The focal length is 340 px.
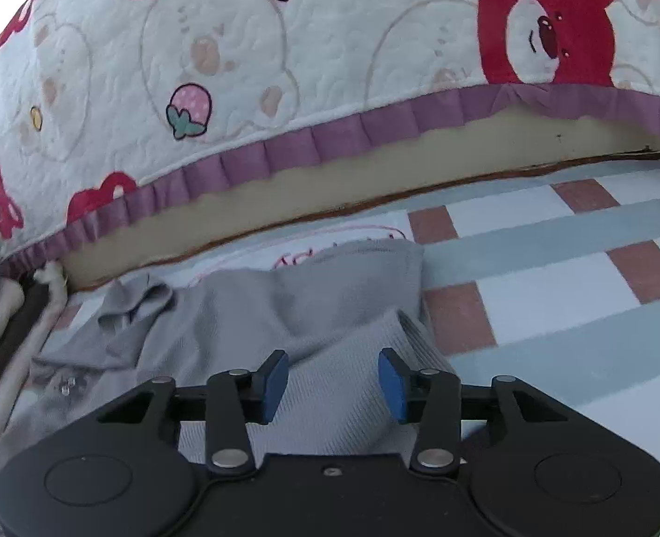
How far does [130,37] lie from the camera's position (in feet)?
0.988

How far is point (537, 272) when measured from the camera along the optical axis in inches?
10.28

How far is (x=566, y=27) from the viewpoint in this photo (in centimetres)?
24.6

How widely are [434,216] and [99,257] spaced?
546 mm

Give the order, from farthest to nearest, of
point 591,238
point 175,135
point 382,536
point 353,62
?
1. point 175,135
2. point 353,62
3. point 591,238
4. point 382,536

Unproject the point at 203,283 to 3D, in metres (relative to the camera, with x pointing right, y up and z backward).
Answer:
(-0.147, -0.017, -0.386)

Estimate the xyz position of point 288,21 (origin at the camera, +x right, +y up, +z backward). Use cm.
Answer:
(-4.4, 26.1, -29.7)

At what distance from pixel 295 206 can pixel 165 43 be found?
0.271 metres

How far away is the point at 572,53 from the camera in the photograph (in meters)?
0.263

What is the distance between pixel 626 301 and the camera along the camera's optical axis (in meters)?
0.202

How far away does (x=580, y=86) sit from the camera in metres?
0.284

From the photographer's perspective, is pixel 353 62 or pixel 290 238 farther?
pixel 290 238

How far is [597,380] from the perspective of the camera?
17.2 centimetres

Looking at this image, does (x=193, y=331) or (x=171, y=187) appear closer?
(x=193, y=331)

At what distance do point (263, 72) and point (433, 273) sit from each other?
27.8 centimetres

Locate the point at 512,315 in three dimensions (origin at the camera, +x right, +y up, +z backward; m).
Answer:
(0.140, -0.035, -0.240)

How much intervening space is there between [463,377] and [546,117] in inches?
12.98

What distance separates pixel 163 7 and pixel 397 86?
29.0 centimetres

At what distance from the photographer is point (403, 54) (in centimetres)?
31.2

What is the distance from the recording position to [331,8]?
0.938ft

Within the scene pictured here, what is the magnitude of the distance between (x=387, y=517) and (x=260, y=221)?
17.34 inches

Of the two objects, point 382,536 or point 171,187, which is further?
point 171,187

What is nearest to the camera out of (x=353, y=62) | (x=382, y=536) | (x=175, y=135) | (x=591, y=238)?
(x=382, y=536)
